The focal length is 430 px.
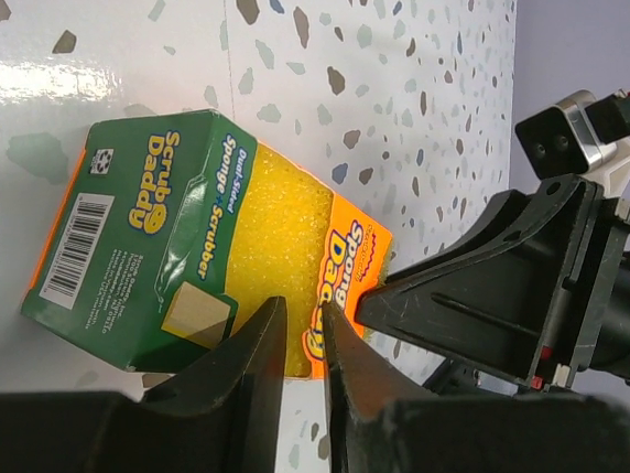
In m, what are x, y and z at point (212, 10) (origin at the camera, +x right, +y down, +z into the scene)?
(-0.045, -0.100, 0.189)

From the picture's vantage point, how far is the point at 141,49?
166mm

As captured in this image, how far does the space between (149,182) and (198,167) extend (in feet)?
0.062

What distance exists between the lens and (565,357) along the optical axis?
188 millimetres

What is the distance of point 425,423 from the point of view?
3.1cm

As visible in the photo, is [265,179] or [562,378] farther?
[562,378]

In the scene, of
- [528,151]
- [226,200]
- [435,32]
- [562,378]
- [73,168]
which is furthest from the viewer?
[435,32]

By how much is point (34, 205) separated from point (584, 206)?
0.727 feet

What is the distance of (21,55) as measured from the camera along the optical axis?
136 millimetres

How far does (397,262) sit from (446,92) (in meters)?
0.174

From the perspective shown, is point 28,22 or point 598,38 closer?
point 28,22

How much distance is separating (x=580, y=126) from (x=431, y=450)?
9.75 inches

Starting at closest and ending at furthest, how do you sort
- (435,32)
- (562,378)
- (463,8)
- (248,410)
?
(248,410), (562,378), (435,32), (463,8)

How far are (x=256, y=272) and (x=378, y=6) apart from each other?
0.242 meters

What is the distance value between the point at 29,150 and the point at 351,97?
0.192 metres

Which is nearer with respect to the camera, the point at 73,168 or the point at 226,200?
the point at 226,200

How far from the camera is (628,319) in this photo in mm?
202

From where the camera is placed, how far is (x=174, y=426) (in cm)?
4.2

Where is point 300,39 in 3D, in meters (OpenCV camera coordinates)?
(-0.008, -0.108, 0.235)

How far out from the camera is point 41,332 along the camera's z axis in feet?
0.485

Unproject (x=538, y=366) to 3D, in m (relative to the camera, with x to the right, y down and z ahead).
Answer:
(0.101, 0.059, 0.191)

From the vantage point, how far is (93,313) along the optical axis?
0.119m

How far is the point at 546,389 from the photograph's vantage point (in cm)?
18.8
